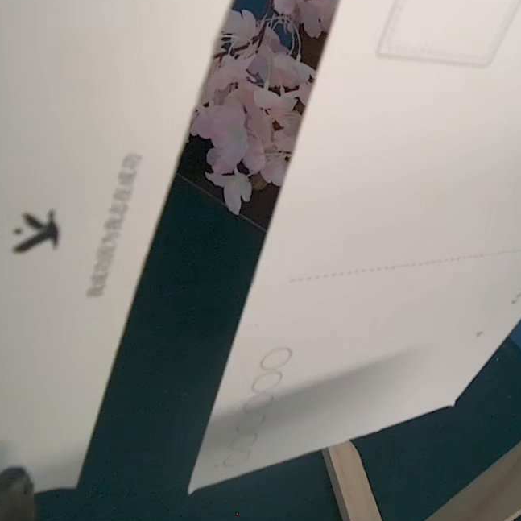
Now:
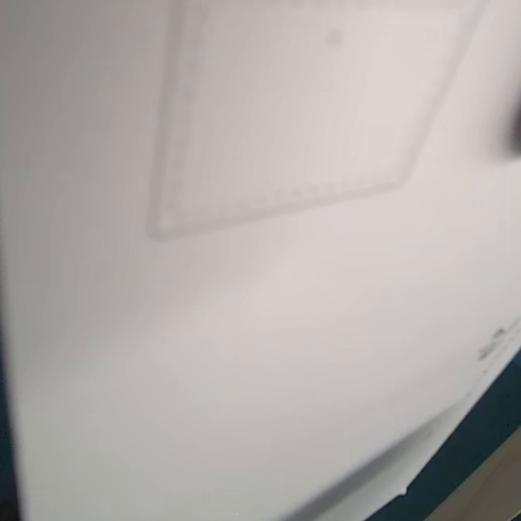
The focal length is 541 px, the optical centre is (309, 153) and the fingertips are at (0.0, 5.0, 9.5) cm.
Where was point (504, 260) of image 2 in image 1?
out of view
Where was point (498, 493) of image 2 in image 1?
out of view
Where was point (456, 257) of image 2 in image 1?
[508, 151]
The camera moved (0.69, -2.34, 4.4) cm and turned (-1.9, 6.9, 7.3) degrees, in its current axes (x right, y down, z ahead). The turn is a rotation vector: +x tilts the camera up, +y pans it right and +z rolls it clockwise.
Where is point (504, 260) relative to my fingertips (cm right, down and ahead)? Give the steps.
Match in image 1: out of view, so can't triangulate
Depth by eye ≈ 9.1 cm
Right of the camera = (x - centre x) × depth / focal length = (504 - 309) × 9.1 / 541 = 3.3 cm
Down from the camera = (y - centre y) × depth / focal length = (260 - 153) × 9.1 / 541 = 1.8 cm
From the fingertips = (right, down, depth) - fingertips = (3.3, 1.8, 9.1) - (0.0, 5.0, 9.5) = (3.3, -3.2, -0.4) cm
Would the fingertips close on that exact spot? no
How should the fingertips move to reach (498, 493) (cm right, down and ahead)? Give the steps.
Match in image 1: out of view, so can't triangulate
Depth by eye ≈ 30.1 cm
Right of the camera ≈ 10.6 cm
Down from the camera ≈ 17.6 cm
From the fingertips = (right, down, depth) - fingertips = (10.6, 17.6, 30.1) - (0.0, 5.0, 9.5) = (10.6, 12.6, 20.6) cm
Would the fingertips close on that exact spot? no
